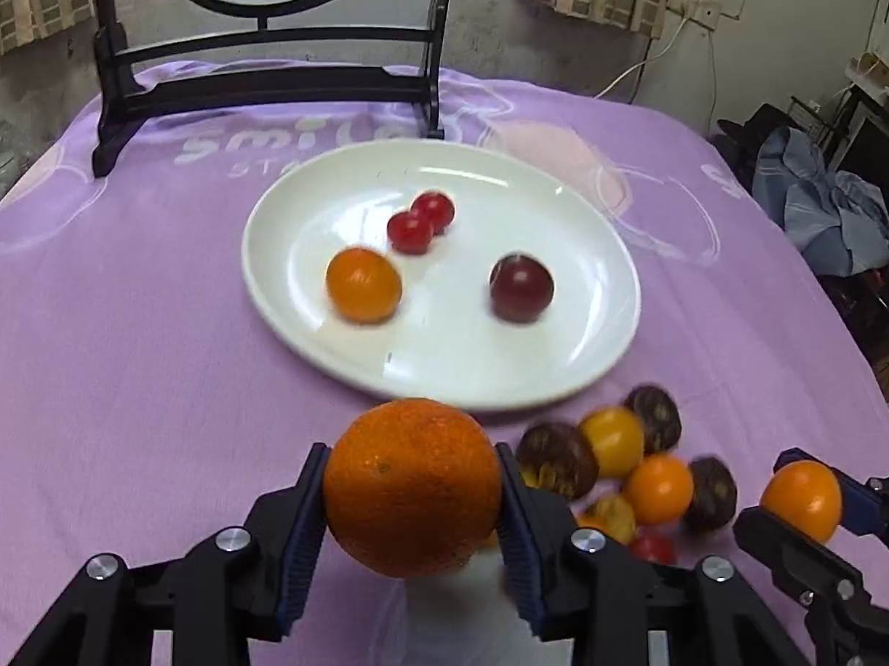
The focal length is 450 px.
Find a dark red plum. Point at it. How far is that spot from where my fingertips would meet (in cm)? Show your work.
Where the fingertips would meet: pixel (407, 462), depth ≈ 13.1 cm
Dark red plum: pixel (521, 287), depth ≈ 24.7 cm
Ahead = object depth - fingertip depth = 24.7 - 13.1 = 11.6 cm
Right of the fingertips ≈ 6.5 cm
Down from the fingertips ≈ -6.8 cm
Distance = √(ahead² + right² + down²) = √(11.6² + 6.5² + (-6.8)²) = 14.9 cm
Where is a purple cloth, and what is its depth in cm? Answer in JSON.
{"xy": [110, 376], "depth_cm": 22.0}
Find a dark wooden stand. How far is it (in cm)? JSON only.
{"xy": [269, 78], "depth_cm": 38.4}
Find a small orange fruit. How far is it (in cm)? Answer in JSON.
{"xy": [364, 285], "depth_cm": 23.4}
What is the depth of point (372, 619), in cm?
16.7
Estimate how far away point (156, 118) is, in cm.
42.4
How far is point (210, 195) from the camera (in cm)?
32.4
